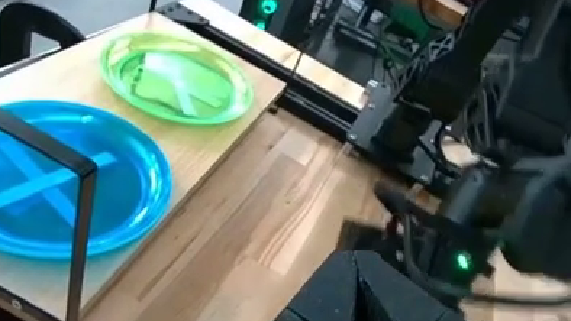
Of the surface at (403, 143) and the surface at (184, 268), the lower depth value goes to the surface at (184, 268).
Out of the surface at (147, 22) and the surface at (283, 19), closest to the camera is the surface at (147, 22).
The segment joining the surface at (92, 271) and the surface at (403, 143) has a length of 0.418 m.
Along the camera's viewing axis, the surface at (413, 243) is 0.351 m out.
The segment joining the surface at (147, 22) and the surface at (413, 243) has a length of 0.439 m.
